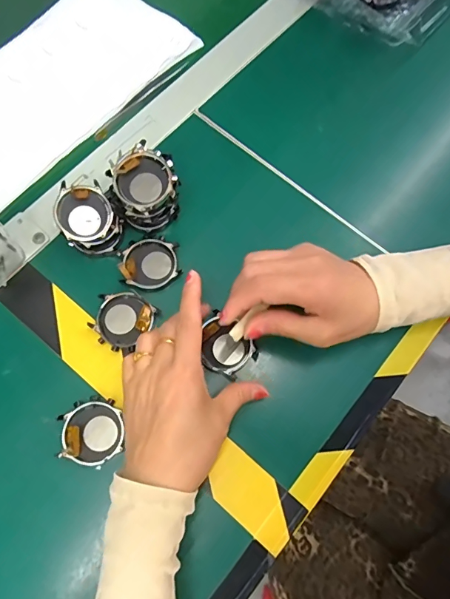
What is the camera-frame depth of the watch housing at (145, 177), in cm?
32.4
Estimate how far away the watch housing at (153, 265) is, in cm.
34.4
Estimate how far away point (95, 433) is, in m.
0.304
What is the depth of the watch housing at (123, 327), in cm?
33.3
